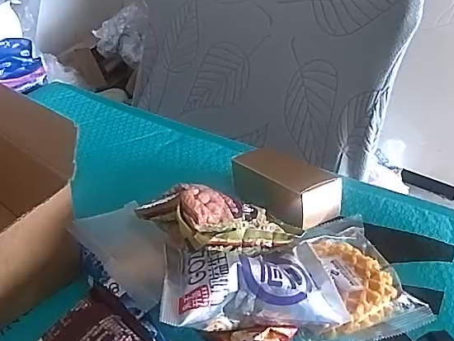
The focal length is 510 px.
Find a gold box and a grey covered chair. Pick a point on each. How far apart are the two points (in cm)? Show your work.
Gold box: at (289, 187), depth ≈ 40.1 cm
Grey covered chair: at (281, 46), depth ≈ 68.9 cm
Offset in the image plane ≈ 20.0 cm
Depth offset = 68.9 − 40.1 = 28.8 cm
Straight-line distance = √(offset in the image plane² + depth offset²) = √(20.0² + 28.8²) = 35.1 cm
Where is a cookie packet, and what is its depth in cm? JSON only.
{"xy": [198, 207], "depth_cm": 32.0}
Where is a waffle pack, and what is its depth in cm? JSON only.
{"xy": [363, 277], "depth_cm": 34.7}
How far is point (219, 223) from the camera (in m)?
0.321
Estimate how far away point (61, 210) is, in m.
0.334
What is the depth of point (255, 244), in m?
0.334
